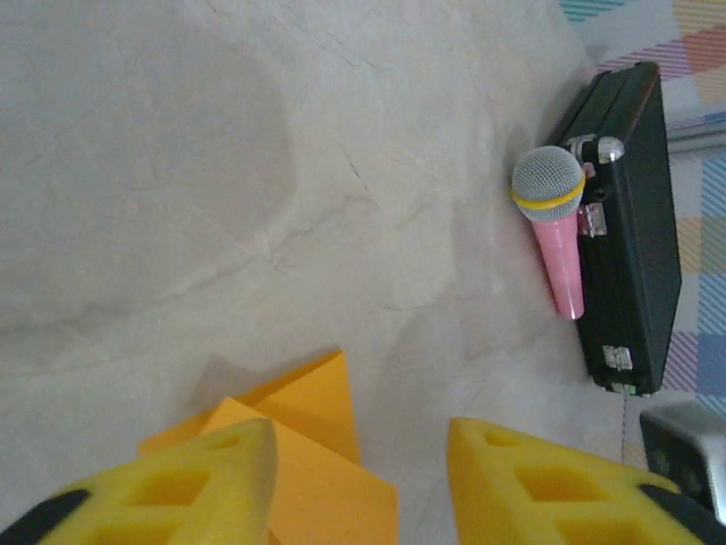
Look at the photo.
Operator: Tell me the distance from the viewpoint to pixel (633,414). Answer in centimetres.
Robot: ~63.3 centimeters
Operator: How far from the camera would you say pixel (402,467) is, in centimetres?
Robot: ~25.4 centimeters
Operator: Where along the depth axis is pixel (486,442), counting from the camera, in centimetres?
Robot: ~7.8 centimeters
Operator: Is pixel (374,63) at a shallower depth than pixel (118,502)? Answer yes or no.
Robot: no
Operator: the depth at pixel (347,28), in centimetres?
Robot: ~21.8 centimeters
